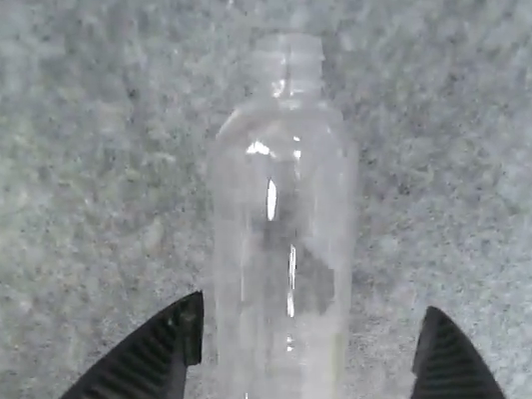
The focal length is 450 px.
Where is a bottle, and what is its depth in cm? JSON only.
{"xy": [283, 166], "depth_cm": 13.3}
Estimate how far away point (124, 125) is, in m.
0.138
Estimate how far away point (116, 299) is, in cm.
15.5
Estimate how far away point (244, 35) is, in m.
0.135
